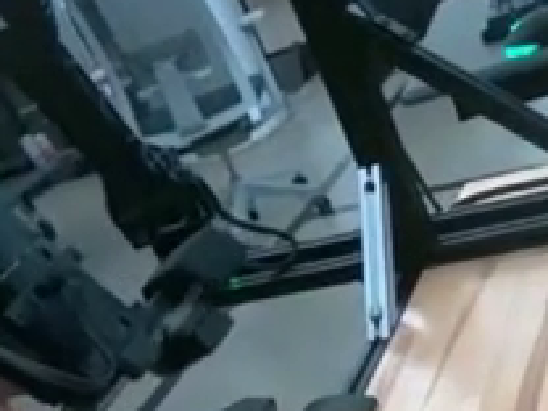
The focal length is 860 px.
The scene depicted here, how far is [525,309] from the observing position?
2.024 feet

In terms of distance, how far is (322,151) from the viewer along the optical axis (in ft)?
11.754

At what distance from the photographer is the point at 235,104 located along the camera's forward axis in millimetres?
3378

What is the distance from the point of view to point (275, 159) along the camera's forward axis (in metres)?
3.699

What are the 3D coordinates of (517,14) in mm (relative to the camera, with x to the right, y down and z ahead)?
(311, -247, 1083)

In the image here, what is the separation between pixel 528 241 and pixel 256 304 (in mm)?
301

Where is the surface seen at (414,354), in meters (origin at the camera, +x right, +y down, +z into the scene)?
(0.104, 0.110, 0.628)

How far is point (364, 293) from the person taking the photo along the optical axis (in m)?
0.722

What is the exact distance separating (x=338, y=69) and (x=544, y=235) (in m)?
0.217

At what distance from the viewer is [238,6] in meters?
3.769

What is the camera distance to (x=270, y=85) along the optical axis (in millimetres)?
3610

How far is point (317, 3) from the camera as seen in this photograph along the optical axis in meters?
0.689

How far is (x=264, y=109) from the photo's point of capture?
3474mm

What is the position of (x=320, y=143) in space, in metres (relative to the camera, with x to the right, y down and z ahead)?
(0.204, -0.253, 3.630)

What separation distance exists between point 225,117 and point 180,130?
173mm
